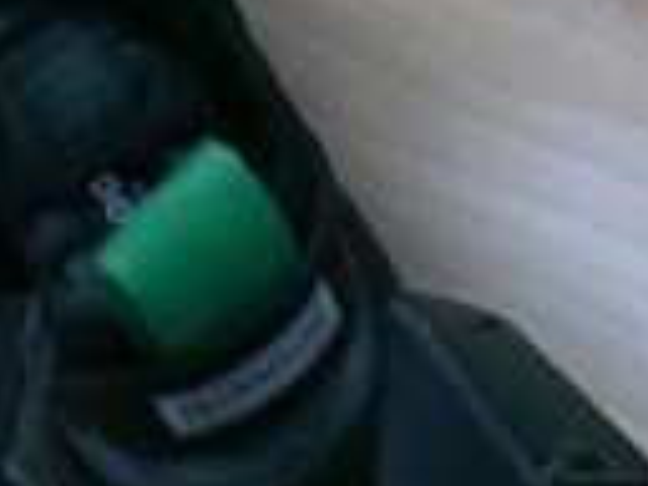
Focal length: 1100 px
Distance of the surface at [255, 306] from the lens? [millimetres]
123 mm
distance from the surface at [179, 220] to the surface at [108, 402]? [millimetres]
28 mm
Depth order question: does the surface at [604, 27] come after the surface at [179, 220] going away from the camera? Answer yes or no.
Yes
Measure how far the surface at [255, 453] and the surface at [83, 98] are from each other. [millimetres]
73 mm
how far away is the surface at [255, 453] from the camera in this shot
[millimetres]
169 mm
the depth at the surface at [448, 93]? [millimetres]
225 mm
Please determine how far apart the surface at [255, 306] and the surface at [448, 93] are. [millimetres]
113 mm
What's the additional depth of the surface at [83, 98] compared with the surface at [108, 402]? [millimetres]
71 mm
